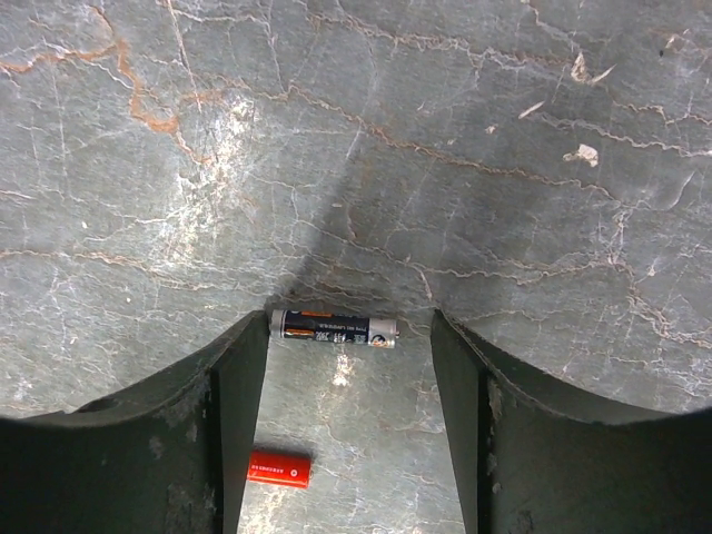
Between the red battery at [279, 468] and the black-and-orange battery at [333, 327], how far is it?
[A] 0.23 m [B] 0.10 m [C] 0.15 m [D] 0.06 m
[D]
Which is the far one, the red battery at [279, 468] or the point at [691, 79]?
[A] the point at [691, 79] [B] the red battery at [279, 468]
[B]
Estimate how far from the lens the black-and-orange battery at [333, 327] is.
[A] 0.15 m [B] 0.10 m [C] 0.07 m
[A]
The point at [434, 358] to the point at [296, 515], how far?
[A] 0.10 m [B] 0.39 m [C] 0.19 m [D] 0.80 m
[A]
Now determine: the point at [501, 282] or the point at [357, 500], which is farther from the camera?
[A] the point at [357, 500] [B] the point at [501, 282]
[A]
